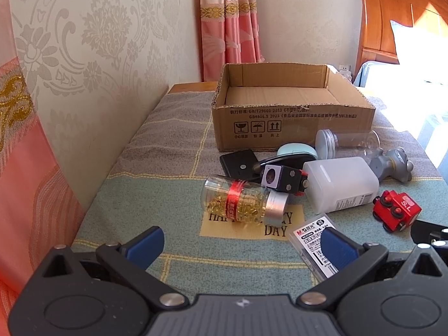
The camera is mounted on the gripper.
**What's the 3D distance the flat refill case at (313, 238) to the red toy train at (396, 209) (millimeters)?**
approximately 107 millimeters

**Do you know how wide the capsule jar at (242, 200) is (millimeters)?**
approximately 44 millimeters

**Would a 50 millimeters slot accommodate the black cube toy at (282, 177) widthwise? Answer yes or no.**
yes

**The open cardboard box at (293, 126) and the capsule jar at (242, 200): distance (millimeters)?**
approximately 154 millimeters

**I'm wondering how far the black cube toy at (282, 177) is from the white plastic bottle at (340, 182). (Unit: millimeters)**
approximately 69 millimeters

**For my depth test, please say which of the open cardboard box at (293, 126) and the white plastic bottle at (340, 182) is the farther object.**
the open cardboard box

